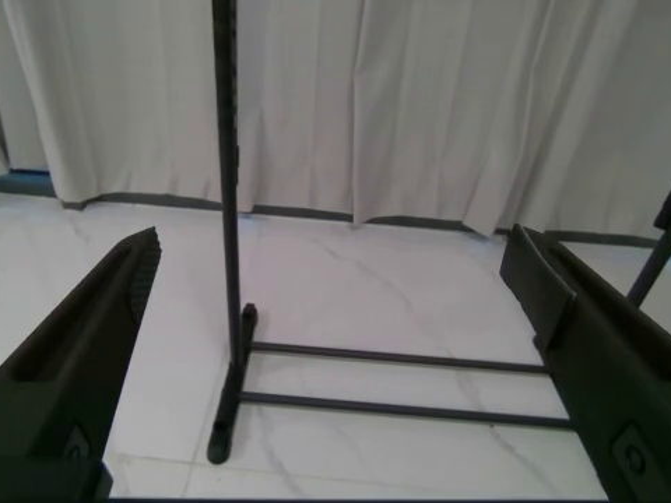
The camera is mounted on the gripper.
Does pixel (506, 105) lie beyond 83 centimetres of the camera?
yes
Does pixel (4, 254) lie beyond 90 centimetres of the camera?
yes
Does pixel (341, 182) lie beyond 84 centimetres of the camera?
yes
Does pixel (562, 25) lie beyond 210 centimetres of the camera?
no
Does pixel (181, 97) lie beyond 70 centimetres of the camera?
yes
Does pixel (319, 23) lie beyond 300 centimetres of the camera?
no
